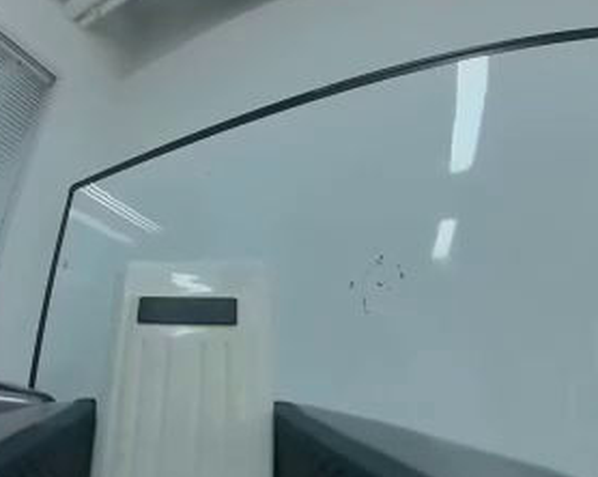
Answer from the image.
point <194, 250> camera depth (centimetres): 48.8
the white eraser @ <181, 441> camera depth (centimetres): 7.8
distance point <194, 250> to the white eraser @ <181, 441> (centimetres): 43.2
